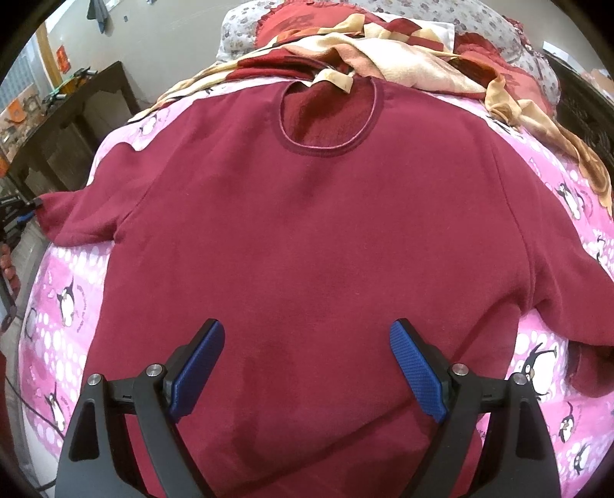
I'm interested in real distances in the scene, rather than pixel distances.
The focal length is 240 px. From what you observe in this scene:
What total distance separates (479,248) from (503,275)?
0.025 meters

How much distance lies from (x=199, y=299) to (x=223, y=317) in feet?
0.075

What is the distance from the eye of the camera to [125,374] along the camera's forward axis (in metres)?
0.131

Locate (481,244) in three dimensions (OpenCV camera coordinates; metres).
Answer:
(0.112, -0.009, 0.122)

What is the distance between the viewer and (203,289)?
0.495ft

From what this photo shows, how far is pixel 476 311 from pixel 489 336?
0.023 m

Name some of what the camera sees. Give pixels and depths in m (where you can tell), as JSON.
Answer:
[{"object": "bed", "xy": [57, 290]}, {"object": "pink quilt", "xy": [553, 367]}, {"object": "crumpled red-and-gold blanket", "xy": [388, 57]}, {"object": "maroon sweater", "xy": [307, 238], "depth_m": 0.151}]

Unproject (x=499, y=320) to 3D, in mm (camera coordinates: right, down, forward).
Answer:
(124, 41, 111)

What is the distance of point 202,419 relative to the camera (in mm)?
117

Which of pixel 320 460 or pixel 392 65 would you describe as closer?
pixel 320 460

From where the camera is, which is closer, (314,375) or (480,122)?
(314,375)

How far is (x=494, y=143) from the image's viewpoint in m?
0.141

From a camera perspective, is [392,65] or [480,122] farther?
[392,65]

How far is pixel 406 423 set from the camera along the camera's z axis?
10.1 cm

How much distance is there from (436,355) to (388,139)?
0.158 meters

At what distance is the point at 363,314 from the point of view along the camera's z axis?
130 mm

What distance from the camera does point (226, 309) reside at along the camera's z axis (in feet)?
0.476

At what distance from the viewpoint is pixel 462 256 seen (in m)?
0.124
